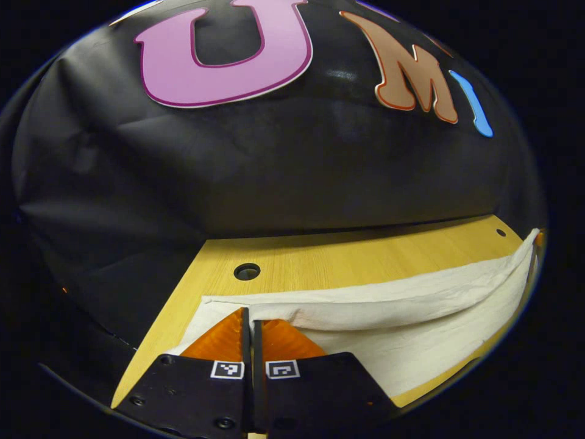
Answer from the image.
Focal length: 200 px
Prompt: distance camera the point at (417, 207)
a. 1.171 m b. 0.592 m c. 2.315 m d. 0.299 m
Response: d

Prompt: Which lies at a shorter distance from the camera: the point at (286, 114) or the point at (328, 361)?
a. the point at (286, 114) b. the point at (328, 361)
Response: b

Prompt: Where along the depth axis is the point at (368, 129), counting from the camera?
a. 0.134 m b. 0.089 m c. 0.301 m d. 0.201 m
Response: d

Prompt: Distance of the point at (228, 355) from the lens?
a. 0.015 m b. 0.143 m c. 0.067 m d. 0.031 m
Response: c

